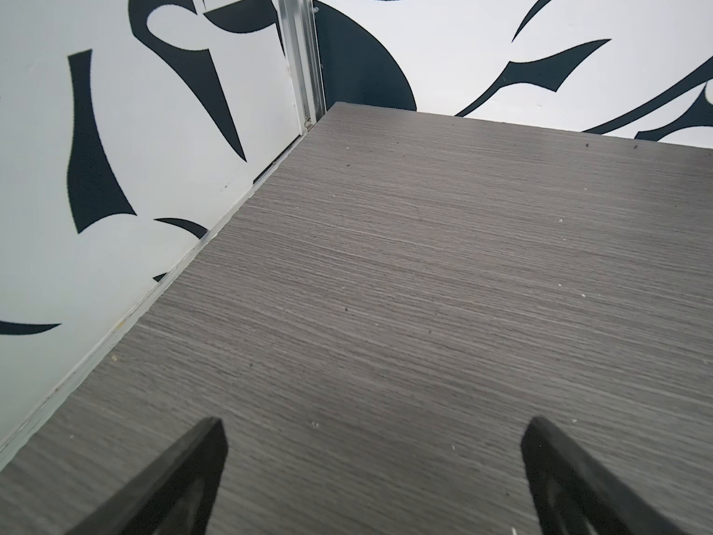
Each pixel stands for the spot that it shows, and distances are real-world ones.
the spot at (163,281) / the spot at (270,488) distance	9.3 inches
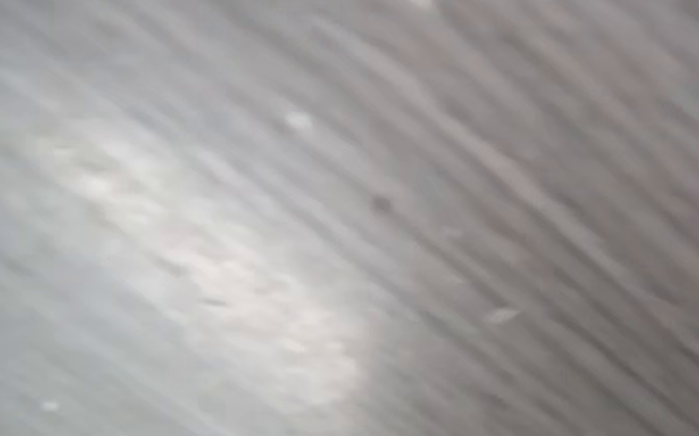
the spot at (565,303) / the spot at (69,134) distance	2.6 inches
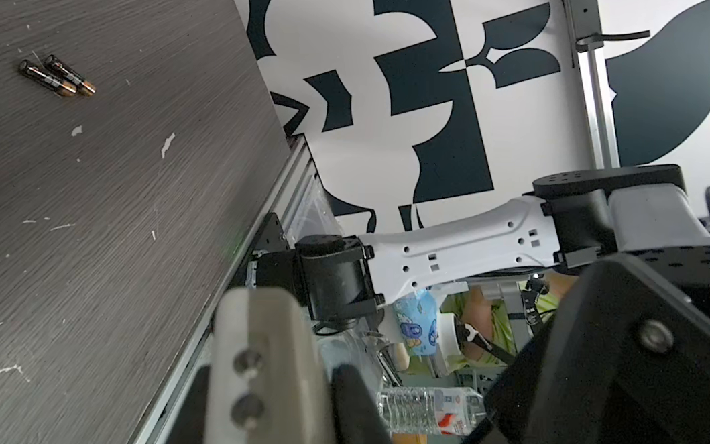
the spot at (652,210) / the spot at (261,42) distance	21.8 inches
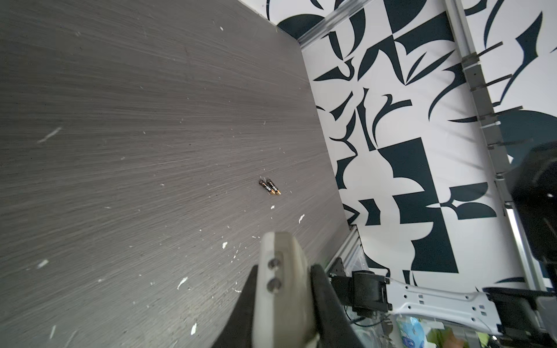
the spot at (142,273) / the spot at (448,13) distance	33.9 inches
